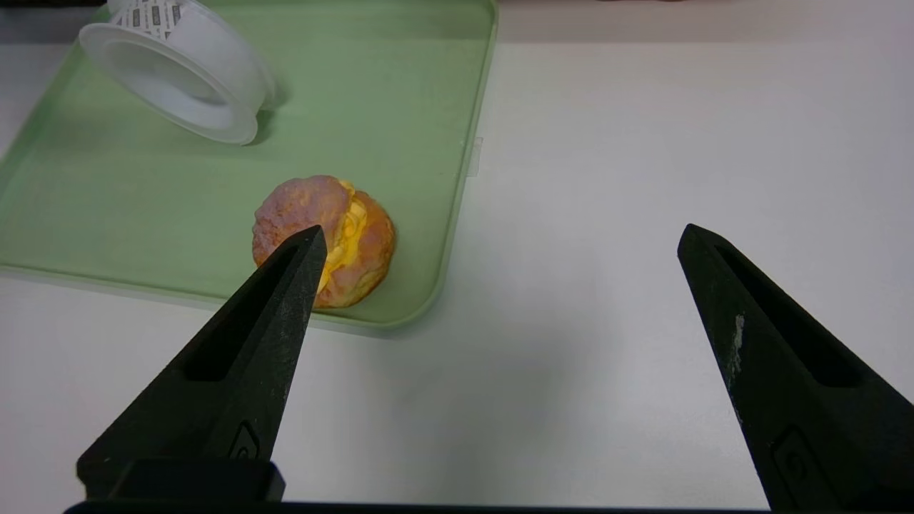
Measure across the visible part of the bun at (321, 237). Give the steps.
True size ≈ 7.5 cm
Edge pixels: (268, 197), (381, 281)
Size in the image = √((381 - 268)² + (281 - 197)²) = 141 px
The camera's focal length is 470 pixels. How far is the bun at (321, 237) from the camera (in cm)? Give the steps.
Depth = focal length × true size / size in the image = 470 × 7.5 / 141 = 25.0 cm
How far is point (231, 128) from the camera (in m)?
0.322
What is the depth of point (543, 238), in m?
0.274
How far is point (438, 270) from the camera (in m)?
0.275
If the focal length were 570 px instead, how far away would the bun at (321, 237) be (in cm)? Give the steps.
Depth = focal length × true size / size in the image = 570 × 7.5 / 141 = 30.3 cm
